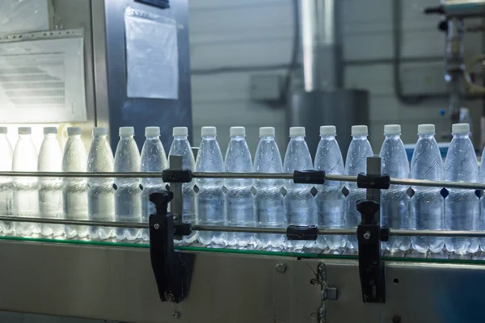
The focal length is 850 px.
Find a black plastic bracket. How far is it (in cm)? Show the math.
Pixel: (166, 253)
Endpoints: (157, 192), (176, 302)
Size in pixels = √((176 − 157)² + (302 − 192)²) = 112 px
Actual size ≈ 18.7 cm
Distance from the camera = focal length × actual size / size in pixels = 850 × 18.7 / 112 = 141.9 cm
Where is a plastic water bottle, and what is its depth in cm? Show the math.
Pixel: (461, 198)
Endpoints: (461, 123), (462, 253)
Size in pixels = √((462 − 461)² + (253 − 123)²) = 130 px
Actual size ≈ 21.6 cm
Distance from the camera = focal length × actual size / size in pixels = 850 × 21.6 / 130 = 141.2 cm
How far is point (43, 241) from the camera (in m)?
1.57
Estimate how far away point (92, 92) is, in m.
1.80
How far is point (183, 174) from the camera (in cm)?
142.3
